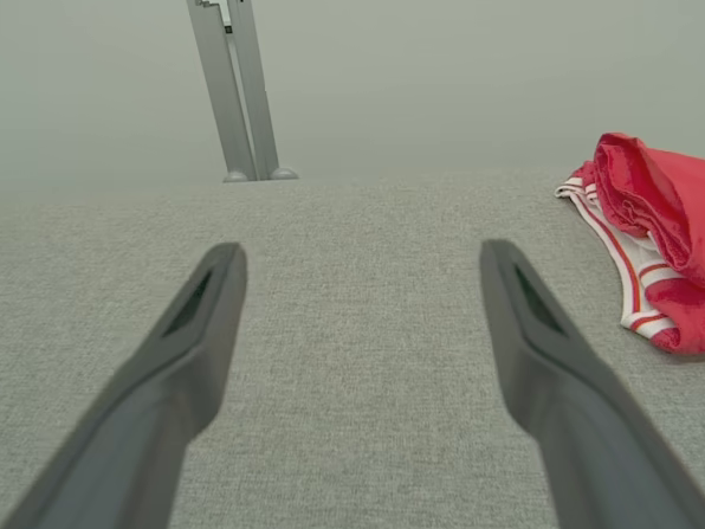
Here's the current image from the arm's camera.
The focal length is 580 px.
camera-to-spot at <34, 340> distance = 0.32 m
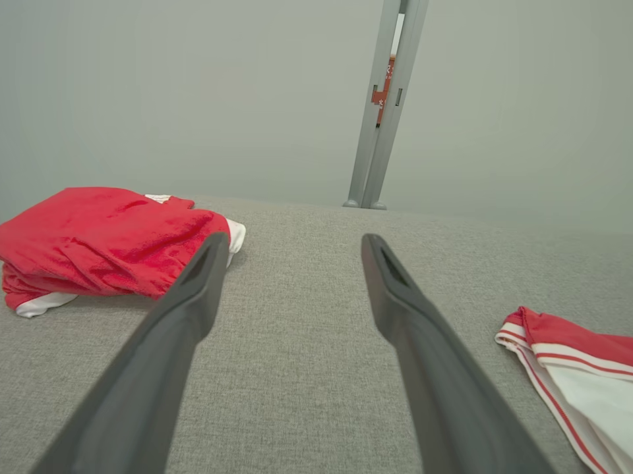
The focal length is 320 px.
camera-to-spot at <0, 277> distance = 0.27 m
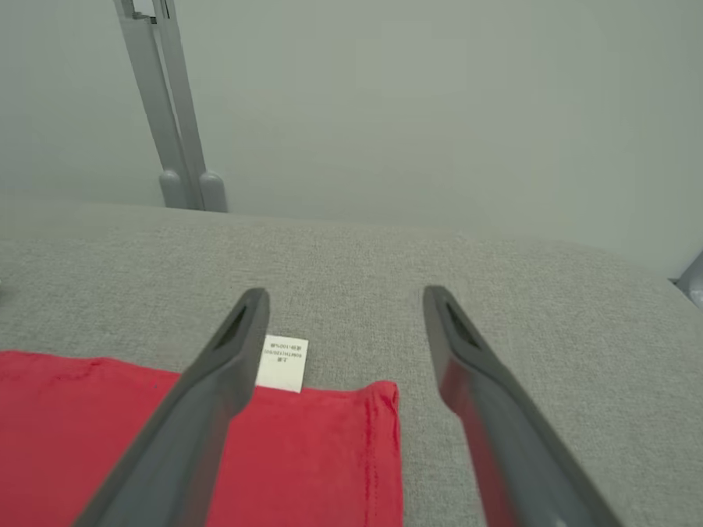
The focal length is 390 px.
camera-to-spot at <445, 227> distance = 0.71 m
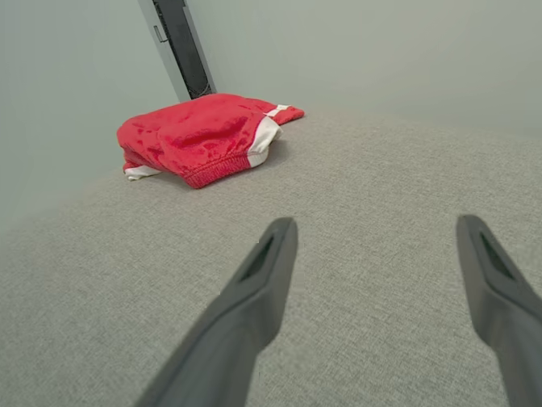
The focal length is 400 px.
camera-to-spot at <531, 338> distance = 0.06 m
